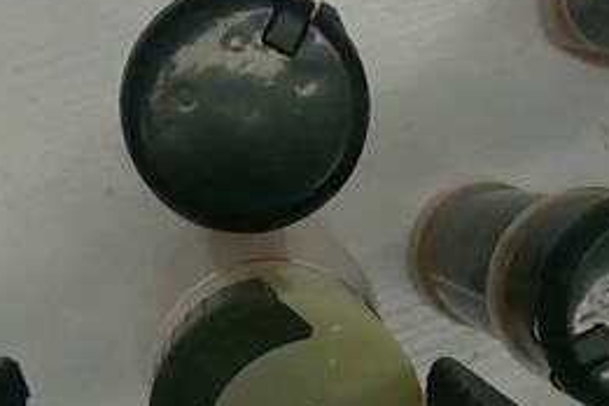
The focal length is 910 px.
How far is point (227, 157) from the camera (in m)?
0.148
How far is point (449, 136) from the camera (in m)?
0.254
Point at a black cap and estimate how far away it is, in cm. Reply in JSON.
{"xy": [246, 89], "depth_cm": 14.6}
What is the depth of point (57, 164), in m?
0.249
